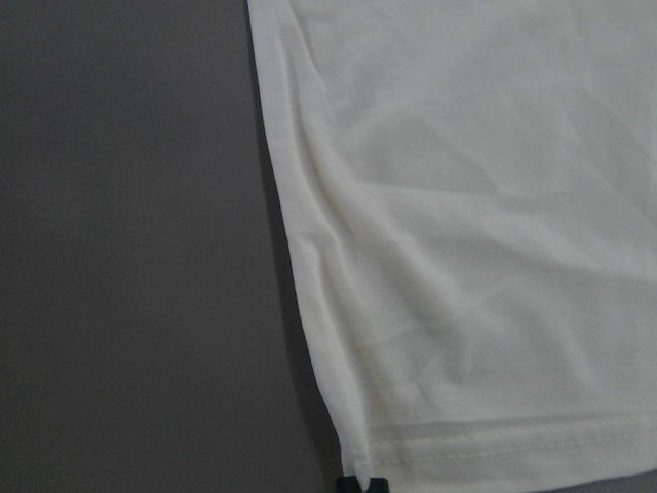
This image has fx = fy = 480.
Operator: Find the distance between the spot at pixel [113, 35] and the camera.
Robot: The depth is 6.4 in.
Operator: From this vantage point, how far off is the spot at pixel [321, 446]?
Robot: That's 6.3 in.
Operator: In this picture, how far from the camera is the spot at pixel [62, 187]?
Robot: The camera is 6.3 in from the spot at pixel [62, 187].
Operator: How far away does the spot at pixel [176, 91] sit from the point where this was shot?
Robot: About 6.4 in from the camera.
